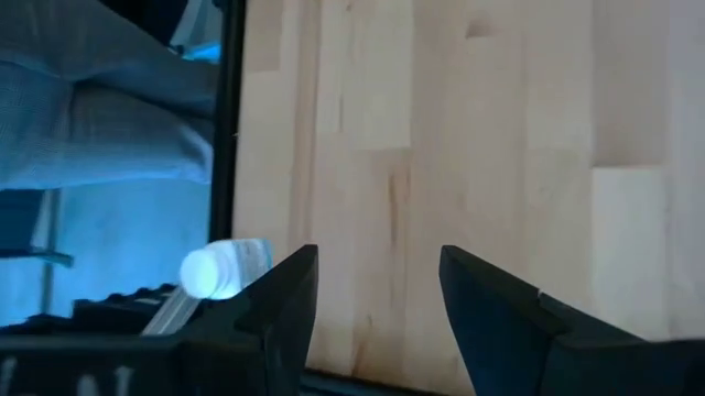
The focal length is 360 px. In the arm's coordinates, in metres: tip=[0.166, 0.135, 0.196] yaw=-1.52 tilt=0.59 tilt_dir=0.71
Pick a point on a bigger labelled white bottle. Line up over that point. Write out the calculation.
Bigger labelled white bottle: pixel (221, 267)
Going straight down, the gripper lands at: (455, 240)
Gap right in the picture ≈ -0.173 m
Gap up in the picture ≈ -0.022 m
Picture right, in the arm's axes = (cos(yaw), sin(yaw)) = (cos(-1.52), sin(-1.52)) = (0.051, -0.999)
Picture up, in the arm's axes = (-sin(yaw), cos(yaw)) = (0.999, 0.051)
Move = gap right × picture right + gap up × picture up = -0.173 × (0.051, -0.999) + (-0.022) × (0.999, 0.051) = (-0.031, 0.172) m
Target = tip + move = (0.166, 0.135) + (-0.031, 0.172) = (0.135, 0.307) m
Distance to move = √((-0.031)² + 0.172²) = 0.175 m
Already lined up (within 0.02 m)? 0.175 ≥ 0.02, so no
